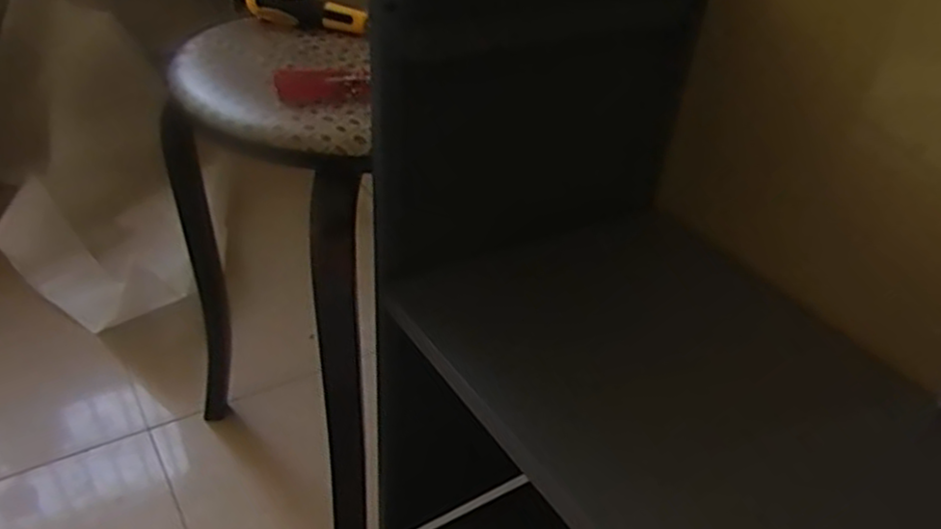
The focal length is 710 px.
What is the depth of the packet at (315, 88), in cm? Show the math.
Edges: (274, 88), (370, 88)
Physical span ≈ 7.1 cm
Span in pixels = 370 - 274 = 96 px
Distance from the camera = focal length × physical span / span in pixels = 710 × 7.1 / 96 = 52.5 cm
